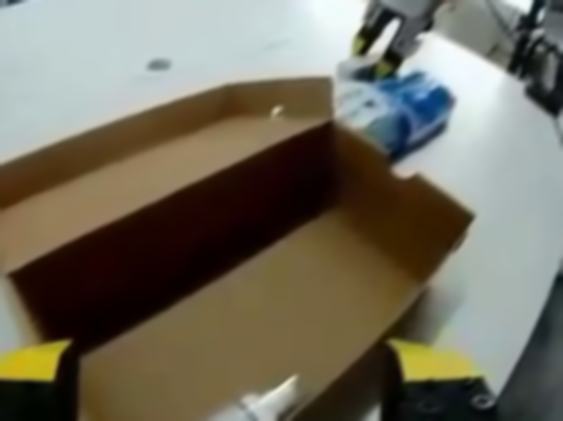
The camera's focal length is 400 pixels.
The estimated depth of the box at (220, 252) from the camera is 32.8 cm.
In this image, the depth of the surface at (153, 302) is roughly 28.8 cm.
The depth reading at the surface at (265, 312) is 30.0 cm.
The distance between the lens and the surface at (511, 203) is 44.9 cm.
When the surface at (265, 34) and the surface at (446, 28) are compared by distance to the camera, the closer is the surface at (265, 34).
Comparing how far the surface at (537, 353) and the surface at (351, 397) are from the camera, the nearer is the surface at (351, 397).
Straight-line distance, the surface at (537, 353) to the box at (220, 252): 32.0 cm.
